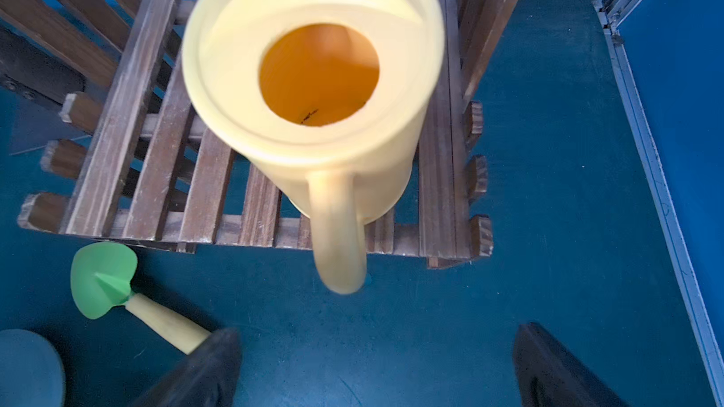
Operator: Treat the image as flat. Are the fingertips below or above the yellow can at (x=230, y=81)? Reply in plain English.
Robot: The fingertips appear below the yellow can at (x=230, y=81) in the image.
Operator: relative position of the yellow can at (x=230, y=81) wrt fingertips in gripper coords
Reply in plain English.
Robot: 0.045 meters left, 0.071 meters up and 0.040 meters forward.
